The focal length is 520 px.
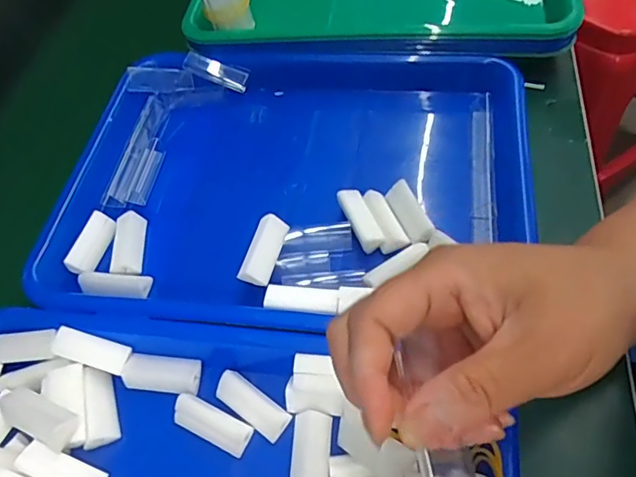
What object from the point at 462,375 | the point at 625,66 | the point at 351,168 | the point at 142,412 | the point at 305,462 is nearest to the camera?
the point at 462,375

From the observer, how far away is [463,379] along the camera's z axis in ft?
0.552

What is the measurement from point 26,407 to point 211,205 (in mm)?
191

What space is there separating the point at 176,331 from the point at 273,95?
0.763 ft

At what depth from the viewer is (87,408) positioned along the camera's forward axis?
0.305 m

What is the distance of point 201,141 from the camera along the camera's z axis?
0.437 metres

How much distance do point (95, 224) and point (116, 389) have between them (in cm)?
12.5

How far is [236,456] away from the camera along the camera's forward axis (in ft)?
0.950

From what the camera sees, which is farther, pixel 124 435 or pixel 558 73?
pixel 558 73

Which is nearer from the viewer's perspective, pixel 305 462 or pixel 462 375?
pixel 462 375

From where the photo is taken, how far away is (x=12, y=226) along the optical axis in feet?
3.160

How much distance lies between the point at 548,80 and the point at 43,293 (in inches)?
16.23

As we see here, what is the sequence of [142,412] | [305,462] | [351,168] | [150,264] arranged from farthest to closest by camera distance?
[351,168] → [150,264] → [142,412] → [305,462]

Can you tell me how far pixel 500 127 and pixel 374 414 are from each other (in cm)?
31.3

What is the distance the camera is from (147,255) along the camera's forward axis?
36.9 cm

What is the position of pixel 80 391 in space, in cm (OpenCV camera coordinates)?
(-14.2, 9.2, 30.8)

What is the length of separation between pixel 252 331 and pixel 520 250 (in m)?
0.166

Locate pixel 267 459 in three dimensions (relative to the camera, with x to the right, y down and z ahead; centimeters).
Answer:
(-2.8, 12.3, 28.8)

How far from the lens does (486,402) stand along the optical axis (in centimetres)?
16.5

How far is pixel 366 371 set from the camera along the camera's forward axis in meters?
0.177

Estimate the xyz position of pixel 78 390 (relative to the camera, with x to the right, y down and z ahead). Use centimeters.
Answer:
(-14.3, 9.1, 30.8)

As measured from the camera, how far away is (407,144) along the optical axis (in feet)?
1.323

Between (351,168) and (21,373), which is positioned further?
(351,168)
